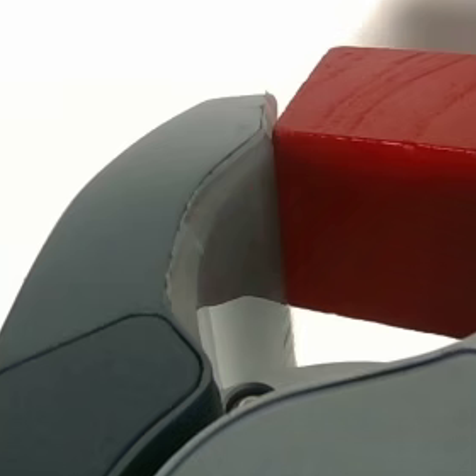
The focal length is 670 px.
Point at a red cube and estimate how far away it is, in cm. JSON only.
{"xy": [400, 189], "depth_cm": 10.5}
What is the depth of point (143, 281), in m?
0.079
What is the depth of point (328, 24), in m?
0.208
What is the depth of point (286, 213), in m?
0.115
